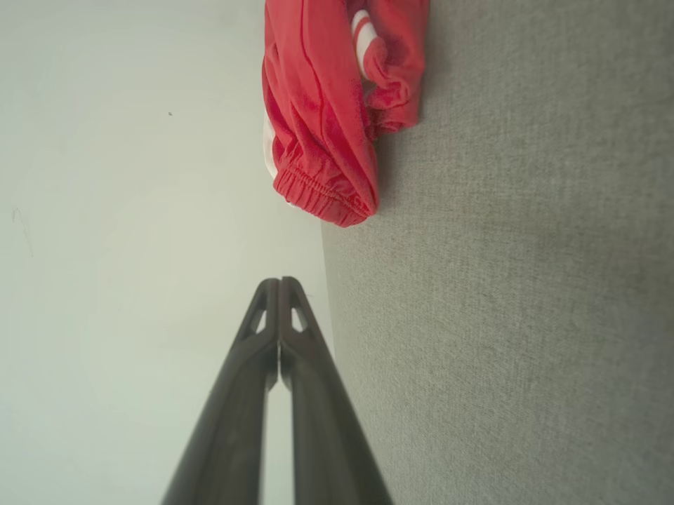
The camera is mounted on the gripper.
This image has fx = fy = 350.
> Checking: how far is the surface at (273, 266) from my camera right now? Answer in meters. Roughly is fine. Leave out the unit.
0.66
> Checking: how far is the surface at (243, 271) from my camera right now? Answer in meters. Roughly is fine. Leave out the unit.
0.65
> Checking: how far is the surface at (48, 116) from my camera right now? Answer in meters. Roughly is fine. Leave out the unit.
0.52
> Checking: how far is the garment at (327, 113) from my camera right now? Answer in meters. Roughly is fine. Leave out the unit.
0.17
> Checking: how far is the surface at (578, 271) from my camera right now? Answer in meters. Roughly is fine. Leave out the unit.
0.12
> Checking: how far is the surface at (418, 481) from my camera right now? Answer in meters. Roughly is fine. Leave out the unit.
0.21
